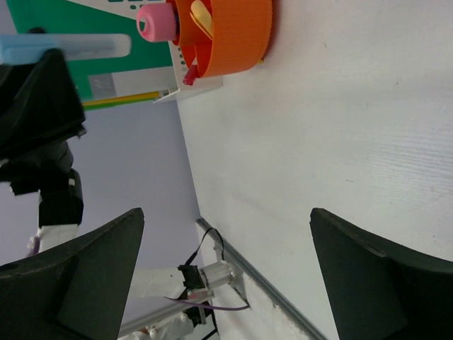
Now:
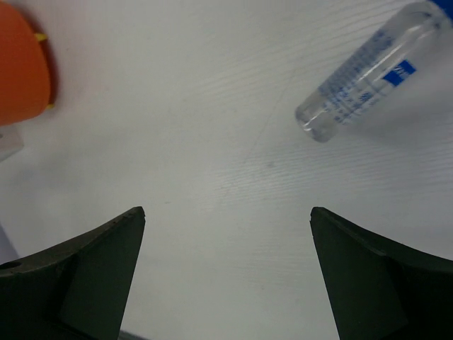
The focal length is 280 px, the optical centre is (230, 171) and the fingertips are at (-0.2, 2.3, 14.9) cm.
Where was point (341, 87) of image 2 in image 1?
out of view
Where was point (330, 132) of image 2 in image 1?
out of view
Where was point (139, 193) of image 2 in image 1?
[319, 164]
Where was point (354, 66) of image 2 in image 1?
out of view
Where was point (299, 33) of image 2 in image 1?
out of view
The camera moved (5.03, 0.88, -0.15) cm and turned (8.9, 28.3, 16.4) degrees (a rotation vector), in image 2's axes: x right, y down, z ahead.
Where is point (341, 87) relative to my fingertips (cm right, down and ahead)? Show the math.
Match in image 1: out of view, so can't triangulate
Depth by eye ≈ 16.7 cm
Right of the camera = (x − centre x) × depth / focal length = (341 − 230) × 16.7 / 280 = 6.6 cm
Down from the camera = (y − centre y) × depth / focal length = (87 − 171) × 16.7 / 280 = -5.0 cm
From the fingertips = (right, down, depth) − fingertips = (6.6, -5.0, 16.7) − (-0.2, 2.3, 14.9) = (6.8, -7.3, 1.8) cm
Between the fingers? no
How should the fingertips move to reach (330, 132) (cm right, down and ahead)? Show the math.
Match in image 1: out of view, so can't triangulate
Depth by eye ≈ 18.7 cm
Right of the camera ≈ 6.8 cm
Down from the camera ≈ -2.7 cm
From the fingertips = (right, down, depth) − fingertips = (6.8, -2.7, 18.7) − (-0.2, 2.3, 14.9) = (7.0, -5.0, 3.8) cm
Between the fingers? no
